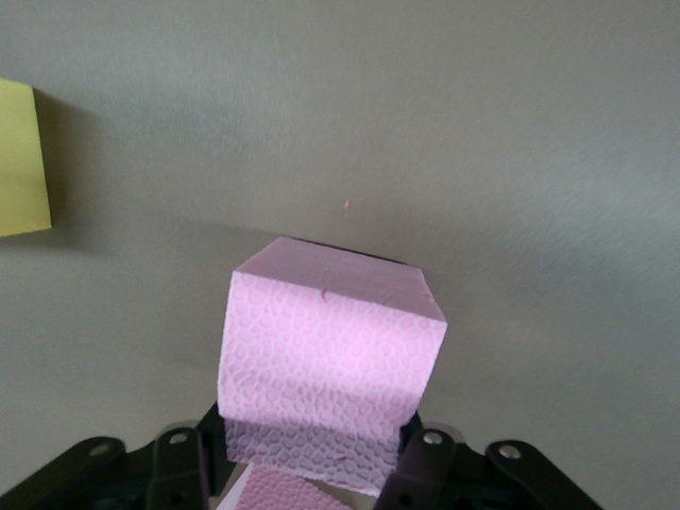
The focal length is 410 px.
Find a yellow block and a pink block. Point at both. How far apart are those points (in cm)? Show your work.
Yellow block: at (24, 206), depth ~ 17.5 cm
Pink block: at (334, 332), depth ~ 12.0 cm
Gap in the image plane ~ 14.1 cm
Depth gap = 17.5 - 12.0 = 5.5 cm
Total distance = sqrt(gap in the image plane**2 + depth gap**2) = sqrt(14.1**2 + 5.5**2) = 15.1 cm
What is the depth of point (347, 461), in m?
0.131
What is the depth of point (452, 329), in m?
0.185
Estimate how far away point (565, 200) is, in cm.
17.1
